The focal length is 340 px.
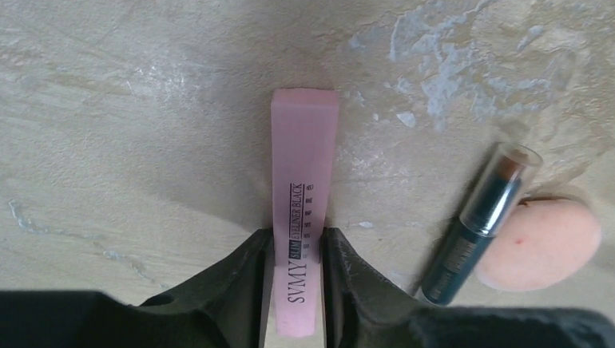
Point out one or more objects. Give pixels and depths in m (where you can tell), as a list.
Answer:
- round peach disc (542, 243): 0.152 m
- slim pink eyeliner box (302, 190): 0.121 m
- clear cap (486, 222)

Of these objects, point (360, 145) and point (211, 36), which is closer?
point (211, 36)

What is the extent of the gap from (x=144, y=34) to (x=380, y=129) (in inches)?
3.22

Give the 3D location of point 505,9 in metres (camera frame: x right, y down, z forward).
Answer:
(0.061, -0.051, 0.103)

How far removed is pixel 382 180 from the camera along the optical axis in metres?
0.14

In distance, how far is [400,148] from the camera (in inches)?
5.14

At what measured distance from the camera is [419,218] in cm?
15.3

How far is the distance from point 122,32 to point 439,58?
0.10 meters

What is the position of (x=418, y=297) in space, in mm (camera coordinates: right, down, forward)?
(61, 68, 185)

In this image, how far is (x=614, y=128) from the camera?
0.13m

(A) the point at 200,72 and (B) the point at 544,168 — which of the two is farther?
(B) the point at 544,168

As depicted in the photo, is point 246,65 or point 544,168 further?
point 544,168

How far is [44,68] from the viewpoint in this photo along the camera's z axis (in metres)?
0.11

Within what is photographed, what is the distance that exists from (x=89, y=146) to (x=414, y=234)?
137 millimetres

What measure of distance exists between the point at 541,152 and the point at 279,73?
0.361 feet

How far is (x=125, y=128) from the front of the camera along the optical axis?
0.391 feet

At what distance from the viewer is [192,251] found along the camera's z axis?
156 millimetres

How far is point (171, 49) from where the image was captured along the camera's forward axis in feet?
0.34
